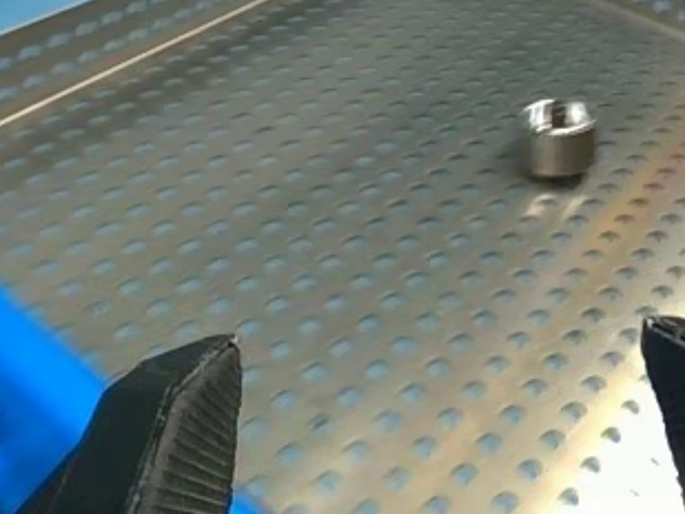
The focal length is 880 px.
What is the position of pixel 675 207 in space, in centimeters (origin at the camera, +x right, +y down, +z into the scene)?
(14.6, -2.2, 38.0)

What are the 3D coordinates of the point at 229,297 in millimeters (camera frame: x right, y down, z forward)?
(-42, 15, 325)

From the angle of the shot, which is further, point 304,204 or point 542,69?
point 542,69

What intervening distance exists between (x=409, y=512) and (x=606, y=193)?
0.618 ft

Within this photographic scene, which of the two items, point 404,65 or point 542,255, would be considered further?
point 404,65

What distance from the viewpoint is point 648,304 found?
33.5 centimetres

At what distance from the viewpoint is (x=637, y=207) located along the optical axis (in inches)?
14.88

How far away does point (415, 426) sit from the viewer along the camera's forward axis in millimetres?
282

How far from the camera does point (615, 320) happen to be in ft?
1.072

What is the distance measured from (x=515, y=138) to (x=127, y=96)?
184mm

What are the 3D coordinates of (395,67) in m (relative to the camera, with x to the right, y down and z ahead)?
(0.028, -0.099, 0.451)

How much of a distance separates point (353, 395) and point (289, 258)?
7.1 centimetres

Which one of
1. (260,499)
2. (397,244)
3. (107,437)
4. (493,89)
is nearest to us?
(107,437)

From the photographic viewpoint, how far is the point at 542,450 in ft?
0.920

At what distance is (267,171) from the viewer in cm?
38.0

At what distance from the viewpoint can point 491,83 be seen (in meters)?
0.446

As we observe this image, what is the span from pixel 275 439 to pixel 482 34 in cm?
29.2

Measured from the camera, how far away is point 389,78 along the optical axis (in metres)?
0.442

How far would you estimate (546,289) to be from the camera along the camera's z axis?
335 mm

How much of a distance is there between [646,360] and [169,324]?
0.228 m

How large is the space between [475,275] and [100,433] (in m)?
0.268

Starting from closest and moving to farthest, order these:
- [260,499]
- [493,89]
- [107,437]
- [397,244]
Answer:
[107,437]
[260,499]
[397,244]
[493,89]

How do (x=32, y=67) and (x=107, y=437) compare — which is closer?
(x=107, y=437)
